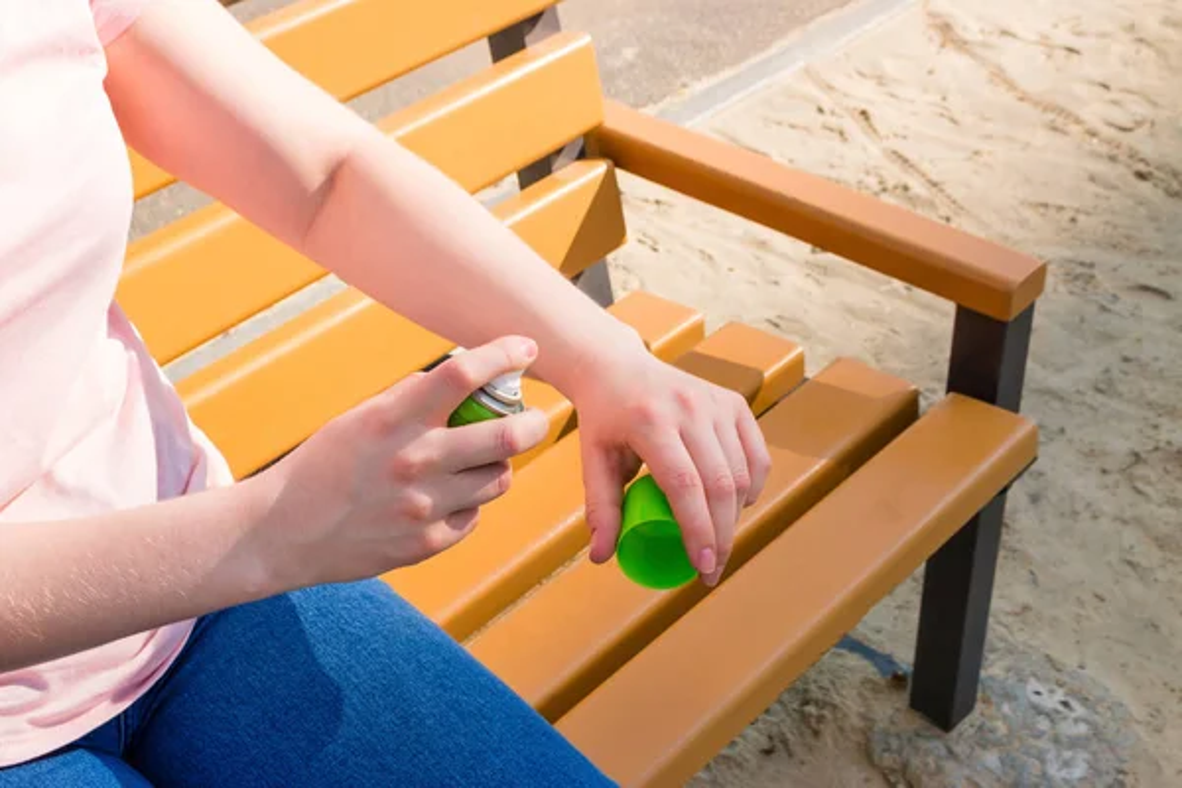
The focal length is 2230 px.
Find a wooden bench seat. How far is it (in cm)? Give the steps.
Pixel: (635, 615)
Endpoints: (509, 682), (903, 383)
Size in pixels = sqrt((903 - 509)**2 + (682 - 383)**2) = 495 px
Physical size ~ 33.4 cm
Depth = focal length * physical size / size in pixels = 2230 * 33.4 / 495 = 150.5 cm
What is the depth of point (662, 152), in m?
1.745
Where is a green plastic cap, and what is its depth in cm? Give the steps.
Pixel: (653, 540)
Endpoints: (637, 479), (664, 590)
Size in pixels = sqrt((664 - 637)**2 + (590 - 479)**2) = 114 px
Physical size ~ 6.6 cm
Depth = focal length * physical size / size in pixels = 2230 * 6.6 / 114 = 129.1 cm
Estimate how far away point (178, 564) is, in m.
1.133
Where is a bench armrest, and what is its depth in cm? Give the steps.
Pixel: (822, 215)
Endpoints: (597, 129), (1039, 294)
Size in pixels = sqrt((1039 - 597)**2 + (294 - 129)**2) = 472 px
Physical size ~ 35.1 cm
Depth = focal length * physical size / size in pixels = 2230 * 35.1 / 472 = 165.8 cm
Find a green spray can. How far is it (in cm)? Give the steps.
Pixel: (491, 400)
Endpoints: (448, 424), (521, 385)
Size in pixels = sqrt((521 - 448)**2 + (424 - 385)**2) = 83 px
Physical size ~ 4.2 cm
Depth = focal length * physical size / size in pixels = 2230 * 4.2 / 83 = 112.8 cm
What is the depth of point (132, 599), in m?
1.131
